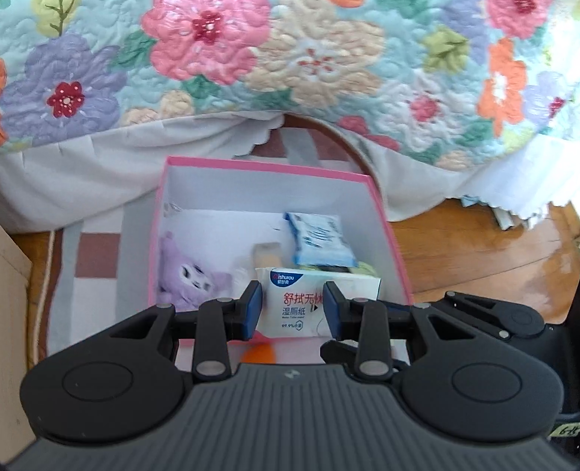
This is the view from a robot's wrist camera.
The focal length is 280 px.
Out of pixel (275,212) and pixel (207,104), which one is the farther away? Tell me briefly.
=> Pixel (275,212) is further.
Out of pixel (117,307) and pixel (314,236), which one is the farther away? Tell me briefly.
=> Pixel (314,236) is further.
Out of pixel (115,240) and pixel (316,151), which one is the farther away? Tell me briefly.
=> Pixel (316,151) is further.
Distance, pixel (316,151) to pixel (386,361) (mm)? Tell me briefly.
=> My estimate is 434 millimeters.
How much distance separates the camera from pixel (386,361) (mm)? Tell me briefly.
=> Its depth is about 64 millimeters.
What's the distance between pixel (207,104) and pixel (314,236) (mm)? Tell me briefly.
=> 237 millimeters
